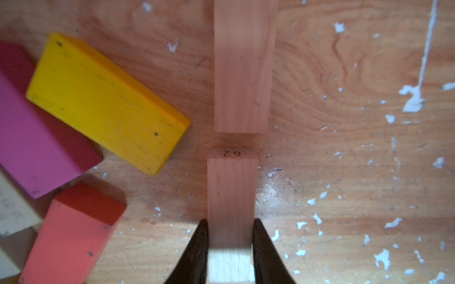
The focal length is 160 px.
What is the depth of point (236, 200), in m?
0.08
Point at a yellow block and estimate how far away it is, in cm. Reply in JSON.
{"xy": [105, 103], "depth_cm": 6.7}
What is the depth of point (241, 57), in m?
0.07
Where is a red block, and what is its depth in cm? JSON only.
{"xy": [71, 236], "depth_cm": 8.2}
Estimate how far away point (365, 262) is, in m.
0.12
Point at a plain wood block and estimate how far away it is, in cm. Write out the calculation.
Pixel: (231, 192)
Opposite edges: (207, 216), (254, 216)
Span in pixels = 254 - 207 = 47 px
Actual span ~ 2.4 cm
Depth = focal length * actual span / span in pixels = 160 * 2.4 / 47 = 8.2 cm
